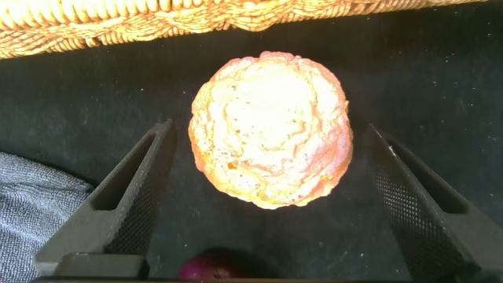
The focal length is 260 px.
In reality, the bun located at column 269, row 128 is 66 millimeters wide.
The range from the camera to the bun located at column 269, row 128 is 92 millimeters.
